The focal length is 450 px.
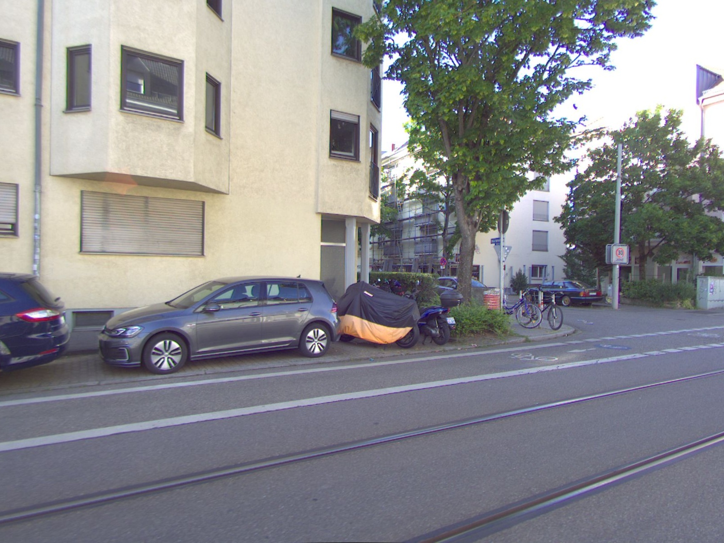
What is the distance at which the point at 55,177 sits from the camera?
9.16 meters

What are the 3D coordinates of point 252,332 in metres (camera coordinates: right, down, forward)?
(-1.88, 1.01, 7.62)

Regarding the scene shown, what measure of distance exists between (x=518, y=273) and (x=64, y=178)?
30.8m

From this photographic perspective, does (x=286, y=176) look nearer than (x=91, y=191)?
No

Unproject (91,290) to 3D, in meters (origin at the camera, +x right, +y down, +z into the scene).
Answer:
(-5.83, 0.39, 9.53)

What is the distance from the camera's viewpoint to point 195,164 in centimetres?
980

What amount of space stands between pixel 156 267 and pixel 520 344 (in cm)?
833

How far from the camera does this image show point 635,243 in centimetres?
2786

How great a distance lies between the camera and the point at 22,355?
5725 millimetres

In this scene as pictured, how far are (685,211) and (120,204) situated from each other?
2782cm

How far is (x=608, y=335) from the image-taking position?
36.5 ft

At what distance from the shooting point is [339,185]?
40.7ft

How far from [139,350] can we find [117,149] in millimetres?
4373

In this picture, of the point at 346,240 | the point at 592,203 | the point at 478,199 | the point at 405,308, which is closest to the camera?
the point at 405,308

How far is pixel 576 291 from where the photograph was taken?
24.0m

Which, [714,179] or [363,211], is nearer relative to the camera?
[363,211]

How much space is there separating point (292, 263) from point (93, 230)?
15.3ft

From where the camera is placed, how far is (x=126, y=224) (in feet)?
32.5

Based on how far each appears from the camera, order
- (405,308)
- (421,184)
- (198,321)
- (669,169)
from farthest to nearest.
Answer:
1. (421,184)
2. (669,169)
3. (405,308)
4. (198,321)

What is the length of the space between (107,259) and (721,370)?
11.8 metres

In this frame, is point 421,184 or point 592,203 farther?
point 421,184

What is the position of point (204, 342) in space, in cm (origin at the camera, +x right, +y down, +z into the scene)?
(-255, 111, 717)

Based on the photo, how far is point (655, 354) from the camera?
868 centimetres
